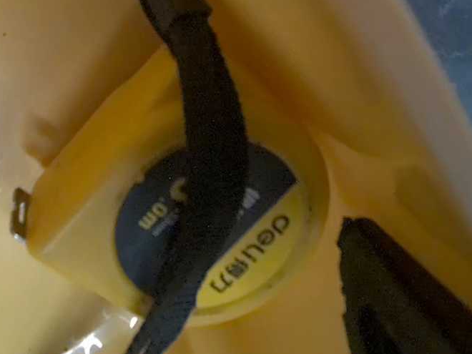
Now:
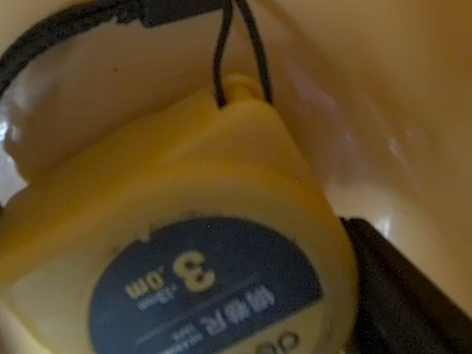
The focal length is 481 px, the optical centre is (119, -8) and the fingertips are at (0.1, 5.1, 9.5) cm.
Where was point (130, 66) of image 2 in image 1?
[18, 29]
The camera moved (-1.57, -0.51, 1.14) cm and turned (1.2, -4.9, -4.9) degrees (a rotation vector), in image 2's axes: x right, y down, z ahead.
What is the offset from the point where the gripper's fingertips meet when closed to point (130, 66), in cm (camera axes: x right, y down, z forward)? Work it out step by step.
Match in image 1: (18, 29)
Lens distortion: small
Corrected for the turn = (18, 29) rotated by (-1.2, 4.9, 4.9) degrees = (57, 32)
Disparity in x = 57 - 130 = -73 px
Pixels from centre = 57 - 119 = -62 px
Depth = (focal length * move right - pixels from centre * move ahead) / disparity = (481 * (-1.57) - (-62) * 1.14) / (-73) = (-755.17 - (-70.68)) / (-73) = -684.49 / (-73) = 9.4 cm
Right of the camera = (x - centre x) * depth / focal length = (130 - 119) * 9.4 / 481 = 0.2 cm
Down from the camera = (y - centre y) * depth / focal length = (66 - (-8)) * 9.4 / 481 = 1.4 cm
Offset = (right, down, depth) - fingertips = (0.2, 1.4, 9.4) - (0.1, 5.1, 9.5) = (0.1, -3.7, -0.1) cm
Is that point where the fingertips would close? no
